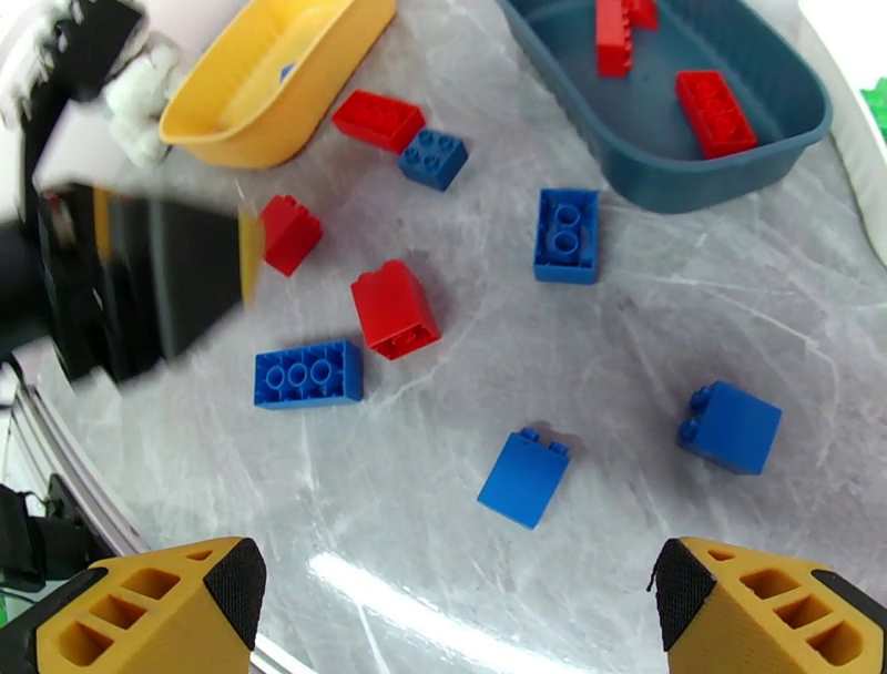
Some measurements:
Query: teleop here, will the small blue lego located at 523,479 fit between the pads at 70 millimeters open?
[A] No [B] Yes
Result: [B] Yes
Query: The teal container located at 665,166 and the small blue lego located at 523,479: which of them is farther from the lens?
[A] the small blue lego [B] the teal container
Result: [A] the small blue lego
